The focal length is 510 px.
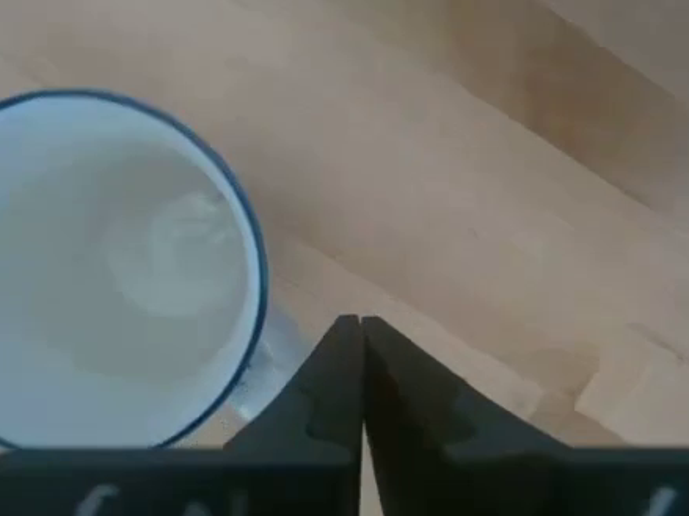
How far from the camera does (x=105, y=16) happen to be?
0.671 ft

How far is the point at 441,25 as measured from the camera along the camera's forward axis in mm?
217

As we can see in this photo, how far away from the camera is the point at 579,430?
0.239 meters

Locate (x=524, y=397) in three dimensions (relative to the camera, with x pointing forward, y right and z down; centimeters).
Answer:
(23.5, 8.1, 6.3)

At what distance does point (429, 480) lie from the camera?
0.063 m

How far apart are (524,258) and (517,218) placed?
0.058ft

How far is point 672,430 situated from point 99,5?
31.5cm

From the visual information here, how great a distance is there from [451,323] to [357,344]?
0.146 m

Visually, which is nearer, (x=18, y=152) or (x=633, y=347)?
(x=18, y=152)

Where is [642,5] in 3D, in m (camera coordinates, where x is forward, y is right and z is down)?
(0.223, 0.128, -0.108)

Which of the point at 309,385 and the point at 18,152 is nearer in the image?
the point at 309,385

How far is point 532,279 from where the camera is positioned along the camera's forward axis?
23.0cm

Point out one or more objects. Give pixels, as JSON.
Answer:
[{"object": "white mug", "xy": [74, 270]}]

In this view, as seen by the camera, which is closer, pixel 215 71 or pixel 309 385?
pixel 309 385

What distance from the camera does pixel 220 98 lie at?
0.694 ft

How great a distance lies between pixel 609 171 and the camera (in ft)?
0.750

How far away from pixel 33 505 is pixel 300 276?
0.618 feet

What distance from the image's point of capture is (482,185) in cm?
22.5
